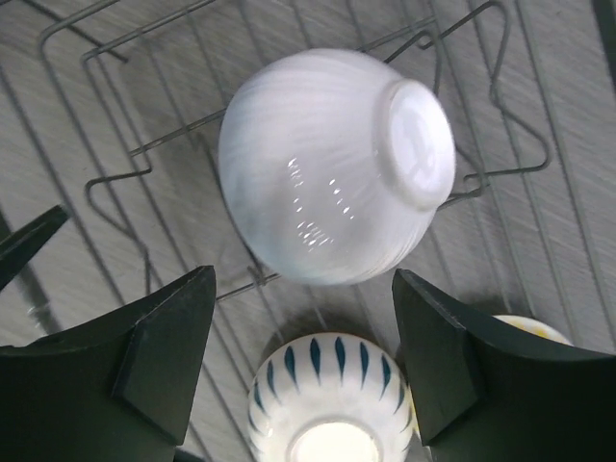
To fit around the white ribbed bowl @ 337,158, the fingers should spread 10 cm.
Straight-line distance, the white ribbed bowl @ 337,158 to the dish rack @ 420,29: 15 cm.
